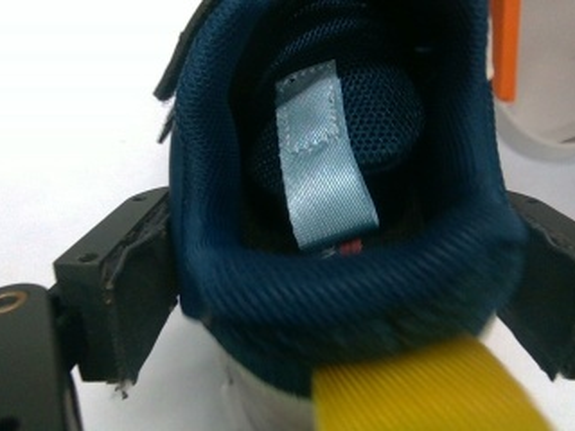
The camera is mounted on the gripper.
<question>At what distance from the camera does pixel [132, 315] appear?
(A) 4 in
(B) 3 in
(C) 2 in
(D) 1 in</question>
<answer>B</answer>
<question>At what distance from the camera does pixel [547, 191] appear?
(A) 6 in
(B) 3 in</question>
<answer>A</answer>
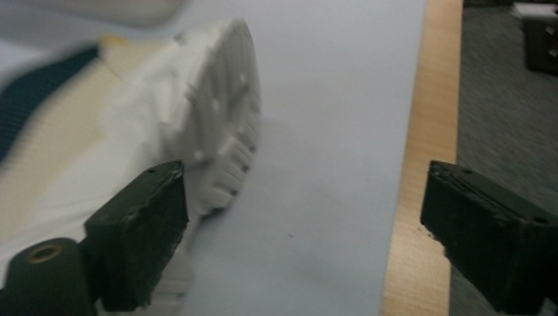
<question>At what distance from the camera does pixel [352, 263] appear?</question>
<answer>6 in.</answer>
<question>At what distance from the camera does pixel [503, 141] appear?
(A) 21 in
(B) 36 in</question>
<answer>B</answer>
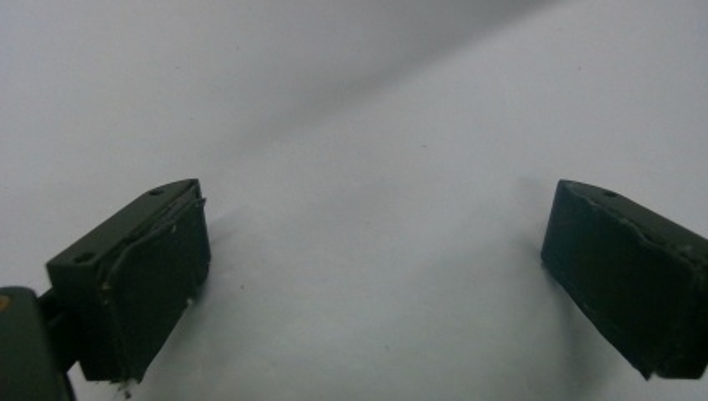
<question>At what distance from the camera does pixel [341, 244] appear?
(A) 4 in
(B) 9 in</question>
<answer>A</answer>
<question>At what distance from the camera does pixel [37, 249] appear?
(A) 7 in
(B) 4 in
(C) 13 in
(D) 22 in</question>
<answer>B</answer>
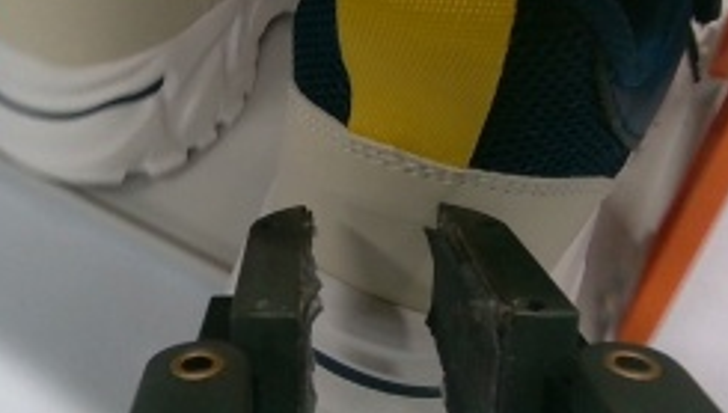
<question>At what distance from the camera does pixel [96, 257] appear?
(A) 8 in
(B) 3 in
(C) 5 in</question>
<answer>A</answer>
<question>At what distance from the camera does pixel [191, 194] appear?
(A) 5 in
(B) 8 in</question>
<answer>B</answer>
